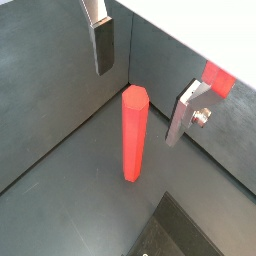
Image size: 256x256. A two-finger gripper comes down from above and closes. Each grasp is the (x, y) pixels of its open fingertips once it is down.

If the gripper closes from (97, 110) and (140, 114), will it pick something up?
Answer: No

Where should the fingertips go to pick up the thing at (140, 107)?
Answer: [[114, 118], [154, 122]]

